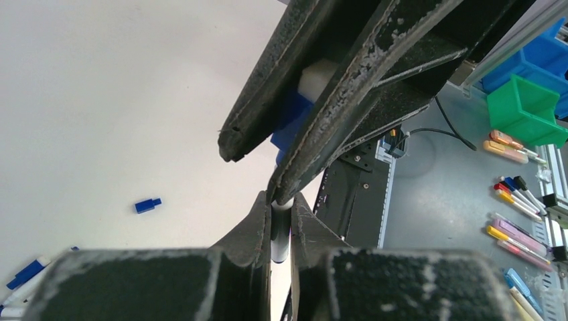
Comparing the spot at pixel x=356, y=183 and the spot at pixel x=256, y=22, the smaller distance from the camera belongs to the spot at pixel x=356, y=183.
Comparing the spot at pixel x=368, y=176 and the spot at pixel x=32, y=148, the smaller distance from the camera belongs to the spot at pixel x=32, y=148.
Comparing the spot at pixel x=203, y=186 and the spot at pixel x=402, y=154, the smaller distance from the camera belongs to the spot at pixel x=203, y=186.
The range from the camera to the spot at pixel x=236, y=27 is 609 mm.
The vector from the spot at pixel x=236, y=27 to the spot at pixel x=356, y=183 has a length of 411 mm.
